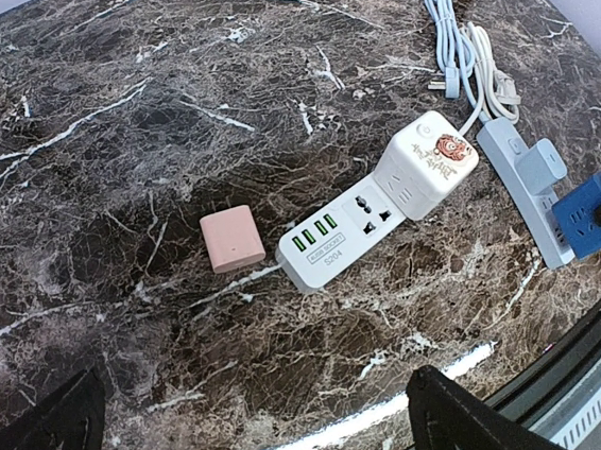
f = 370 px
Measured along the camera's axes, the move that sends the light blue power strip @ (529, 173) to where the white power strip @ (323, 245) is comes to 21.9 cm to the left, 6.1 cm down and 1.5 cm back.
Horizontal move in the image needed to bring the pink block @ (232, 235) to the light blue power strip @ (529, 173): right.
